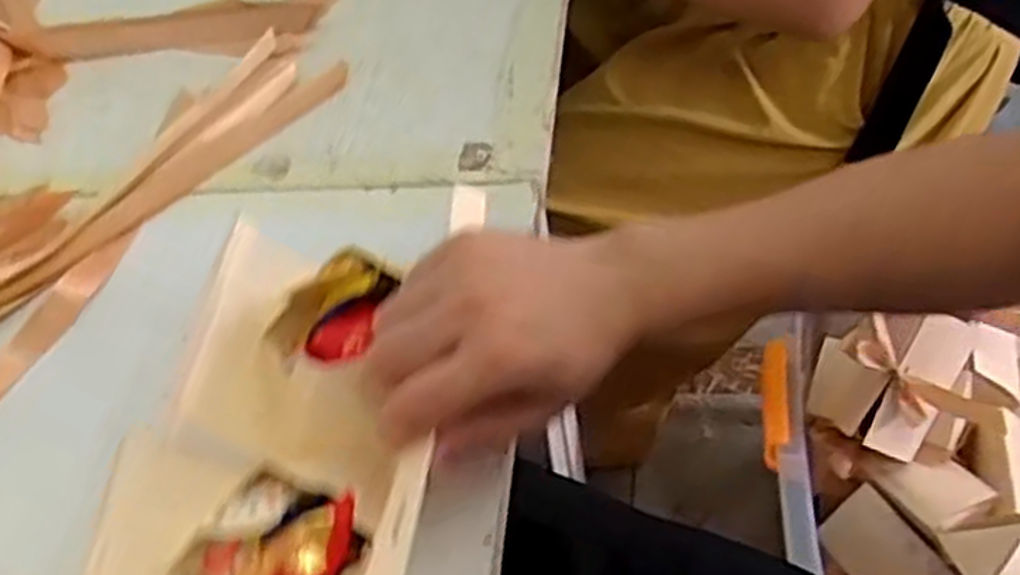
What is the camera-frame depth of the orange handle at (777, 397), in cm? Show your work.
Edges: (773, 339), (777, 470)
Actual span across the line of sight ~ 11.2 cm
Span in the image = sqrt((777 - 773)**2 + (470 - 339)**2) = 131 px
Focal length ~ 990 px
Depth = focal length * actual span / span in the image = 990 * 11.2 / 131 = 84.6 cm
